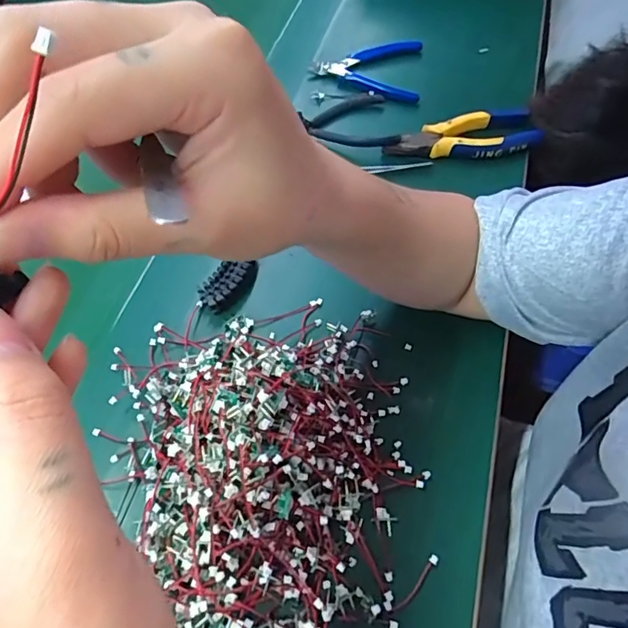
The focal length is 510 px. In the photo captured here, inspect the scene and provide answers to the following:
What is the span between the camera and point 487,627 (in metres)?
0.436

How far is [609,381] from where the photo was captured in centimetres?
31.8

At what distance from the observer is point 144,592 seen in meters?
0.109

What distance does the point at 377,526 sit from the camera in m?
0.341

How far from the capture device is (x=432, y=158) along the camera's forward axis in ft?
1.620

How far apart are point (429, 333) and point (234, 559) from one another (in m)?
0.211

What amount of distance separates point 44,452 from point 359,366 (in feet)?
0.986

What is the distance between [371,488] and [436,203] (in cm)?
19.1

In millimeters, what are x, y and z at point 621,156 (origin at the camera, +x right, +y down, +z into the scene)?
(294, -152, 482)

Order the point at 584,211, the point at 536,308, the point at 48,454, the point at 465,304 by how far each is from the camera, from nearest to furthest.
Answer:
the point at 48,454 → the point at 584,211 → the point at 536,308 → the point at 465,304

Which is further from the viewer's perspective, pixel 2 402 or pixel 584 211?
pixel 584 211

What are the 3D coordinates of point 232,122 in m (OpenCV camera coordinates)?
(-0.022, -0.051, 0.130)

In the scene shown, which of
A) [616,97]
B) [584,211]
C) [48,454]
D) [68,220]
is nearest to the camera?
[48,454]

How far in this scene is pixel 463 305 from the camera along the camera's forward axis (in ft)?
1.211

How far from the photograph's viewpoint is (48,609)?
94mm

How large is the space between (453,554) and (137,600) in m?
0.281

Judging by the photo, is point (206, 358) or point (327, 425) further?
point (206, 358)

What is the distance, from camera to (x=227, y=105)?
12.6cm

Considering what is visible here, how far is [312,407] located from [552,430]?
0.188 meters

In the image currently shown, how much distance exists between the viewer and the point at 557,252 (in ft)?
0.937

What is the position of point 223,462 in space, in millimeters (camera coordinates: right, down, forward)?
(-55, 88, 316)

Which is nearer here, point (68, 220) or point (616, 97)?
point (68, 220)

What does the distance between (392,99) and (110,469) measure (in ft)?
1.441
